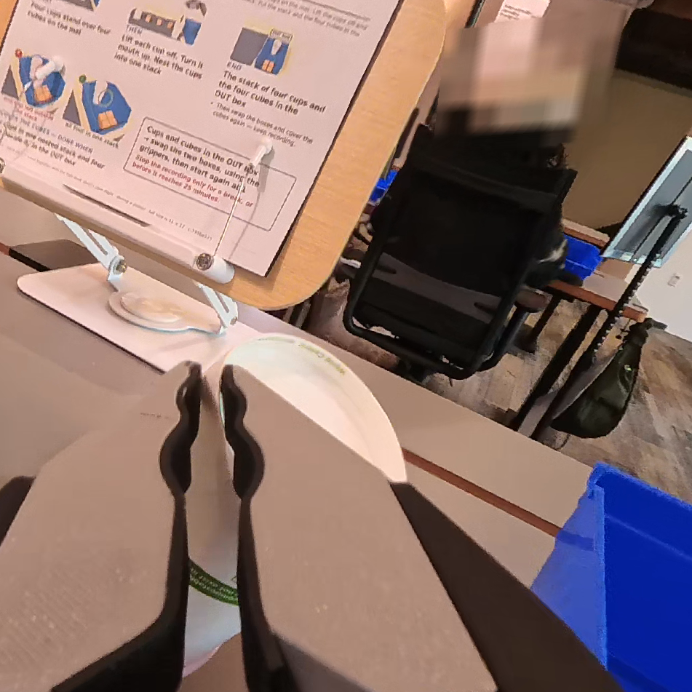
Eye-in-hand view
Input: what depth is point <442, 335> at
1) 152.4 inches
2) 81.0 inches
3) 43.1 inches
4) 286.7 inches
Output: 2
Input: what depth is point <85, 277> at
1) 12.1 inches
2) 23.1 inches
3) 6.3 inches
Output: 2
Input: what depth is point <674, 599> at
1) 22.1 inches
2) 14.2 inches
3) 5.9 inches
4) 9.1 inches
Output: 2
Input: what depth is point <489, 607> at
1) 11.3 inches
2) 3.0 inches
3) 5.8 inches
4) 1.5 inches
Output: 2
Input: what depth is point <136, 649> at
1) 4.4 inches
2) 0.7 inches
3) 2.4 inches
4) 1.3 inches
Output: 3
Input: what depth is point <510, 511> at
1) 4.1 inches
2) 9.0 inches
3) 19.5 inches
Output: 3
